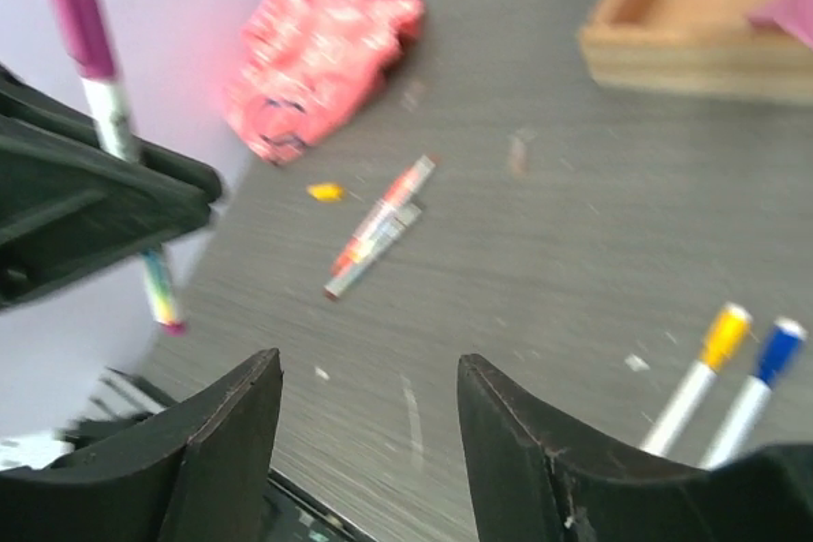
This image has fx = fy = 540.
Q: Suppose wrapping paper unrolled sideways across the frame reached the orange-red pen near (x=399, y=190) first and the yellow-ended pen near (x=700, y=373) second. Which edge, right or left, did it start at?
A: left
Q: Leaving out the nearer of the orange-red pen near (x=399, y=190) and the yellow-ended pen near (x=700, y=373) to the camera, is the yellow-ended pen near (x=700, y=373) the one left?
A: no
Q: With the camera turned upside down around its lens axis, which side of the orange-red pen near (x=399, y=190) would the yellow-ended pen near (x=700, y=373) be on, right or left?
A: left
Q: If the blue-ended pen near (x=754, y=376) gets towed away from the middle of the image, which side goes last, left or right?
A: left
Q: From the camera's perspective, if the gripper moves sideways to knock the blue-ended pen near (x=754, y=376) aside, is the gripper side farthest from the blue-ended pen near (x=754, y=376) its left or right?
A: left
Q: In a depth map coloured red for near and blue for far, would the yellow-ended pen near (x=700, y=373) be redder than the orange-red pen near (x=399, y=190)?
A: yes
